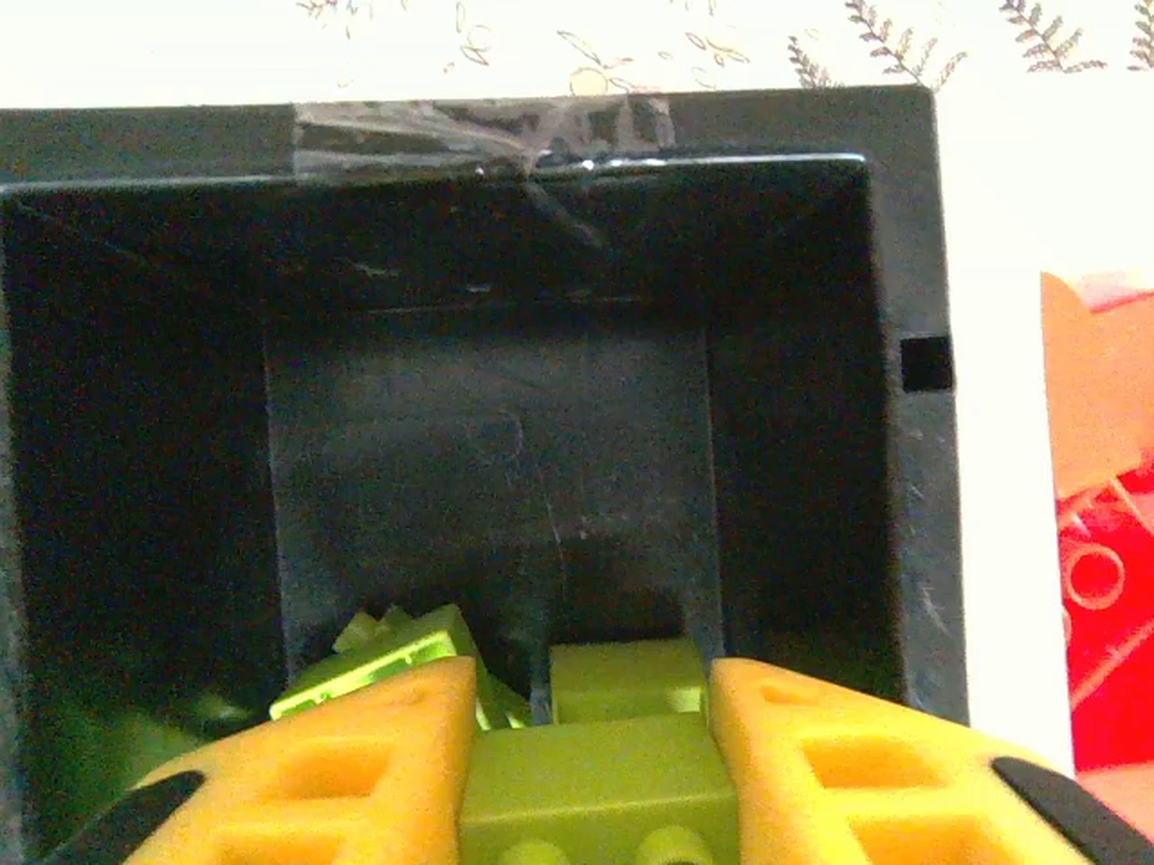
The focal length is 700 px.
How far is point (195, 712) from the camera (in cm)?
11.0
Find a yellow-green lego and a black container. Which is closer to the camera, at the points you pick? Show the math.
Yellow-green lego: at (595, 784), depth ≈ 7.4 cm
Black container: at (487, 433), depth ≈ 15.7 cm
Comparison: 7.4 < 15.7
Answer: yellow-green lego
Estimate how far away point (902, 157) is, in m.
0.09
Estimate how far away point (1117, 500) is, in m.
0.14
